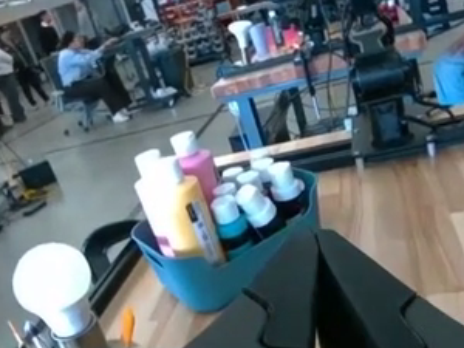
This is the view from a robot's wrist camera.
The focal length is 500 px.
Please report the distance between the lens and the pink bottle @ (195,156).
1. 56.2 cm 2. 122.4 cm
1
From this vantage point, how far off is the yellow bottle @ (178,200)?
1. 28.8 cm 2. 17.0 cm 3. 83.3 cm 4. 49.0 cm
4
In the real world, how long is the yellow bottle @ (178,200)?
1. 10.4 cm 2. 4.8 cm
1
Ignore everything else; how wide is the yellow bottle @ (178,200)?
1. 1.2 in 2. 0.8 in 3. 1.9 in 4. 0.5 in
3
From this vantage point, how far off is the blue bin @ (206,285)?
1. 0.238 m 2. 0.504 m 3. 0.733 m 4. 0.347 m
2
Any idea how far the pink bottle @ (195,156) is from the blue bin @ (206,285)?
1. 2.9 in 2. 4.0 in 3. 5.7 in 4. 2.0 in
3
